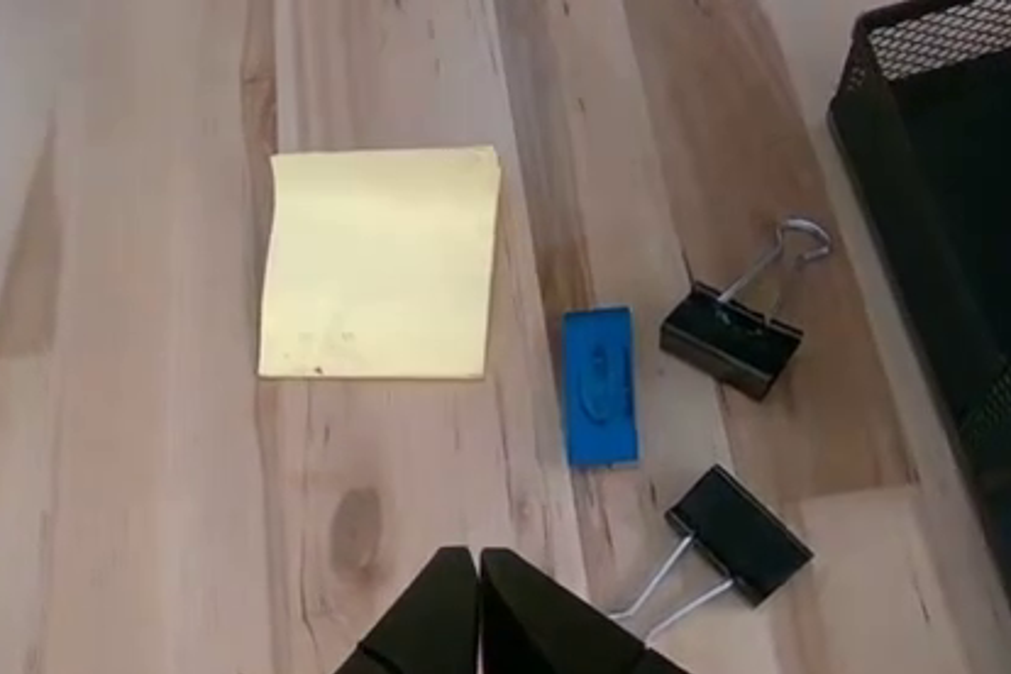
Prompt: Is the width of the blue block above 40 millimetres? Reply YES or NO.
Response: NO.

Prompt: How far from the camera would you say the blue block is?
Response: 228 millimetres.

